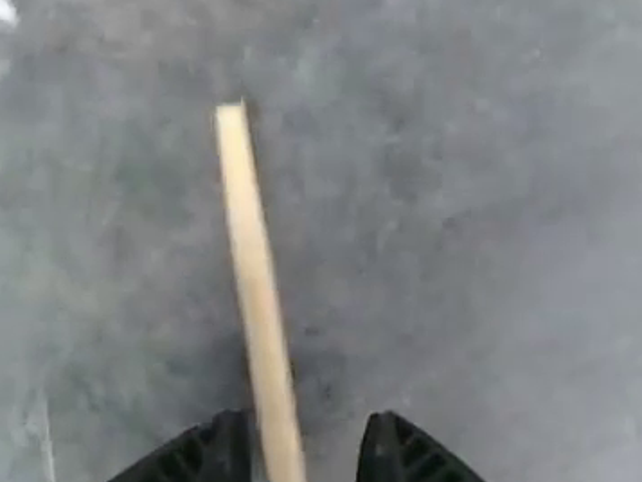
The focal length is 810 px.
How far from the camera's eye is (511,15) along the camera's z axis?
0.15 metres

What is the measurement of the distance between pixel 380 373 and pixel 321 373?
0.036 ft

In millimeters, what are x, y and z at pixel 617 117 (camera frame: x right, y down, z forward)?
(54, -22, 151)

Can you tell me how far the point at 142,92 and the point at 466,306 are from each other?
0.225 feet

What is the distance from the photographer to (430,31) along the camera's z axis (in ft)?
0.48

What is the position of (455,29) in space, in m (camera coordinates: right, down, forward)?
(0.024, -0.037, 0.146)

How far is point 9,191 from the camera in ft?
0.45

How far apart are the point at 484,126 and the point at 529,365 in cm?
4.5

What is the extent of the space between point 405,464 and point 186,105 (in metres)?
0.07

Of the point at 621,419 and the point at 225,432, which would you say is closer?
the point at 225,432

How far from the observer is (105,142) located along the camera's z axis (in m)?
0.14

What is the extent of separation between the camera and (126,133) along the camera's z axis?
14.0 centimetres

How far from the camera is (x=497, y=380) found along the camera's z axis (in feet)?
0.49

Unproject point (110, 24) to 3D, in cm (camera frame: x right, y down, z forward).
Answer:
(-3.5, -3.6, 13.9)

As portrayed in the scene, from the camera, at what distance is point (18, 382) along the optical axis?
13.9cm

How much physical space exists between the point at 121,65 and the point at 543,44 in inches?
2.91

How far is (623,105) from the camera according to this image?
15.1 cm

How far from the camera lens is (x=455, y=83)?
0.15 meters

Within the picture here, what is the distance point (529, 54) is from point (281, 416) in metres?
0.08
